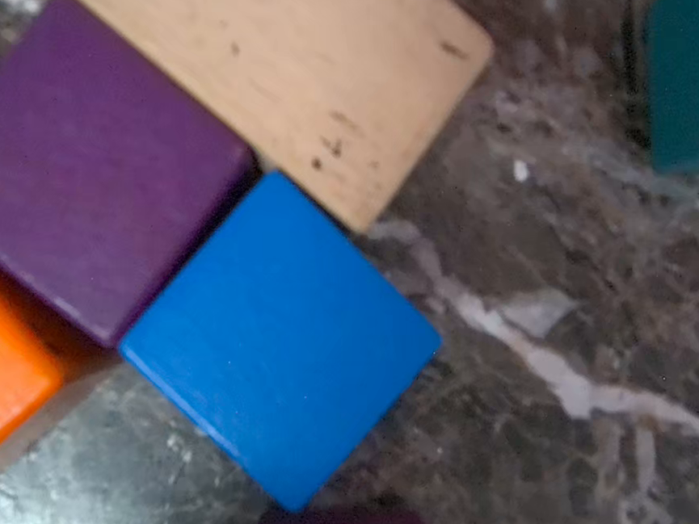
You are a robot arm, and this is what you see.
Q1. From the camera's view, would pushing the plain wood block at 230,4 on its left side make it slide toward the purple cube at 82,170?
[A] no
[B] yes
A1. [A]

Q2. If air were blown at the purple cube at 82,170 from the outside inward toward the photo's middle, which way would the purple cube at 82,170 be pushed, right or left?
[A] left
[B] right
A2. [B]

Q3. Would a person facing the camera need to reach to their left to get the plain wood block at 230,4?
[A] yes
[B] no
A3. [B]

Q4. If the items were listed from top to bottom as they appear in the image, would the purple cube at 82,170 come after the plain wood block at 230,4?
[A] yes
[B] no
A4. [A]

